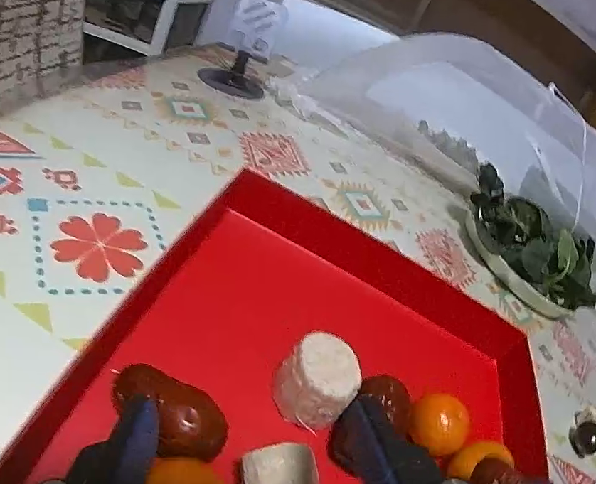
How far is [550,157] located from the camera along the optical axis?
1.927 feet

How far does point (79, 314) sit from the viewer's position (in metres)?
0.182

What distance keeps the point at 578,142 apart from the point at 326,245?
20.25 inches

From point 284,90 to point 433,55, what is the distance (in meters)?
0.211

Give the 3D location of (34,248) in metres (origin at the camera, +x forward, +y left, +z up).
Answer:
(0.197, 0.136, 0.000)

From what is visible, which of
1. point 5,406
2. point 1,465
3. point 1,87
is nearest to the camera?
point 1,465

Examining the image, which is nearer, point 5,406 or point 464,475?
point 5,406

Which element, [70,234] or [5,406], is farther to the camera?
[70,234]

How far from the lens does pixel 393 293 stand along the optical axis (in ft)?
0.958

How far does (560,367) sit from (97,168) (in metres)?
0.432

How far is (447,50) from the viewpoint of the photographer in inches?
20.96

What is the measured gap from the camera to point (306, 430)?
187 millimetres

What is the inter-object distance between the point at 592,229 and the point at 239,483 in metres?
0.656

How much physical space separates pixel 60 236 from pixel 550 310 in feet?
1.462

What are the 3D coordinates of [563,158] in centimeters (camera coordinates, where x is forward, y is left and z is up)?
(57.7, -41.1, 13.8)

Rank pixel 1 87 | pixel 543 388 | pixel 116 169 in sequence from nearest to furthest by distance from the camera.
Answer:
pixel 116 169 < pixel 543 388 < pixel 1 87

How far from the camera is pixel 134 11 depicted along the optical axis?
1244 millimetres

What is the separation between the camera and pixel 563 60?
51.05 inches

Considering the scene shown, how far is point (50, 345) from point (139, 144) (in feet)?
0.632

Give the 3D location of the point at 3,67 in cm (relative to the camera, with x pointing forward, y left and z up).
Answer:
(44.2, 37.4, 24.3)

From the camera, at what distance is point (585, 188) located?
1.879 ft

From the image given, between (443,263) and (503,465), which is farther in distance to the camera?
(443,263)

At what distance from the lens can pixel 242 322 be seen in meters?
0.220
